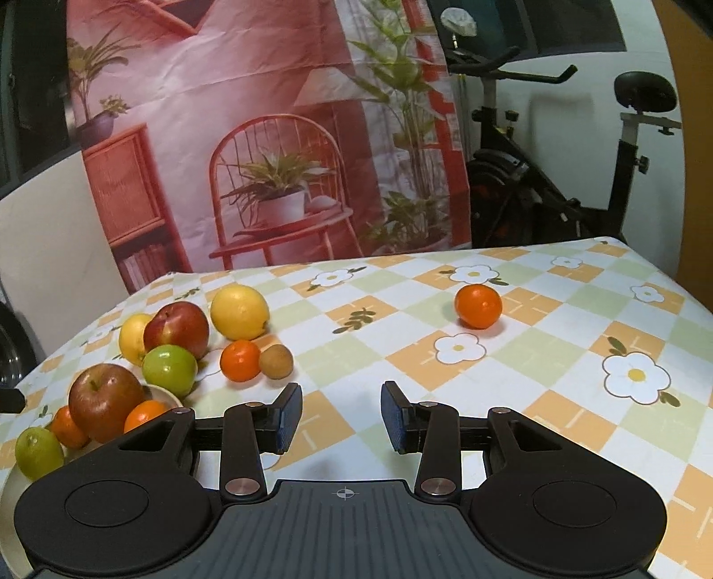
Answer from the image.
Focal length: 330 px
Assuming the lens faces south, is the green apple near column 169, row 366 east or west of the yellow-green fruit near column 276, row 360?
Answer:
east
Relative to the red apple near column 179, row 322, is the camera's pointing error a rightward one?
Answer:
yes
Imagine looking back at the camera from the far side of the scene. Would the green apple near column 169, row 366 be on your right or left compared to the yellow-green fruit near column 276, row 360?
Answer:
right
